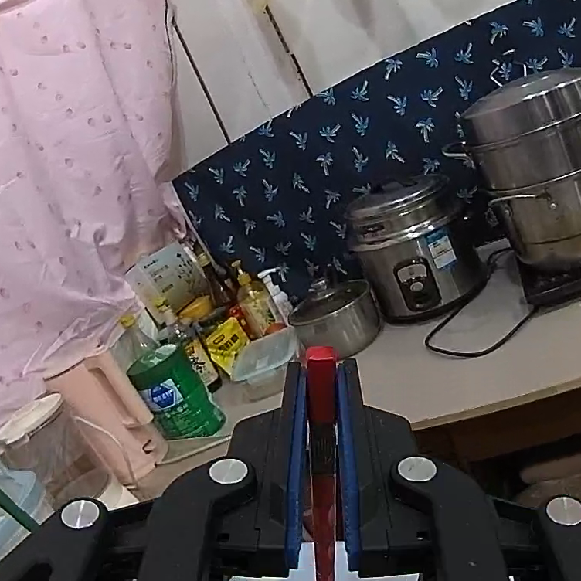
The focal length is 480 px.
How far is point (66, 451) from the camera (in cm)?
62.7
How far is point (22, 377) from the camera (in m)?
0.756
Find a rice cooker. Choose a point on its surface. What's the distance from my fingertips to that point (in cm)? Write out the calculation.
Where the fingertips would meet: pixel (327, 392), depth: about 12.9 cm
Rice cooker: pixel (412, 247), depth: about 90.6 cm
Forward = object depth - fingertip depth = 90.6 - 12.9 = 77.7 cm
Right of the fingertips: about 16.9 cm
Down from the fingertips: about -6.0 cm
Total distance = sqrt(forward^2 + right^2 + down^2) = sqrt(77.7^2 + 16.9^2 + (-6.0)^2) = 79.7 cm
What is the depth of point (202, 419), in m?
0.864
